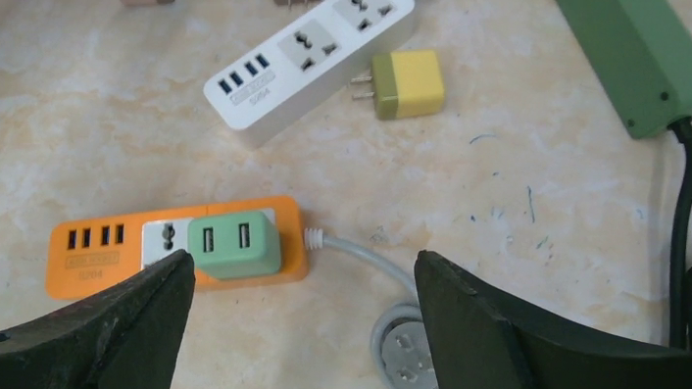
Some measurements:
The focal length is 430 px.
Q: Would you be wrong to say the mint-green plug near (237, 245) is in neither the centre nor the right of the picture?
A: No.
Q: If the gripper must move away from the orange power strip near (90, 253), should it shift left or right in this view?
A: Right.
Q: If the arm is centered on the mint-green plug near (237, 245) and needs to be centered on the orange power strip near (90, 253), does it move left or right in the camera view?
A: Left.
